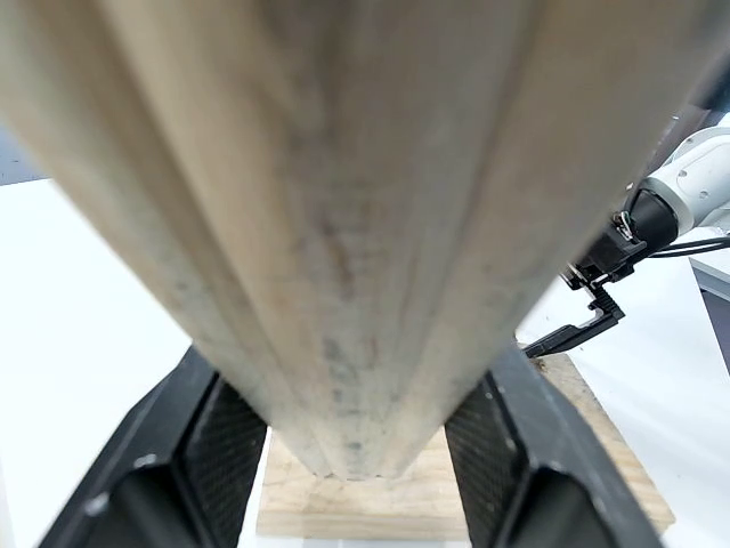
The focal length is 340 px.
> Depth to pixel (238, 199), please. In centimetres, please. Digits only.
3.3
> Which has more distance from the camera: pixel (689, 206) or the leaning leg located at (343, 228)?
pixel (689, 206)
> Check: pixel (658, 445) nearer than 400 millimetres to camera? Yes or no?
Yes.
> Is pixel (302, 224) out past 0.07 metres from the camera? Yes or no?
No.
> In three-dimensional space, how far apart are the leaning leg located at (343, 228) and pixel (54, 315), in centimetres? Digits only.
29.8
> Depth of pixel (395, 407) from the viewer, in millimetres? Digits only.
64
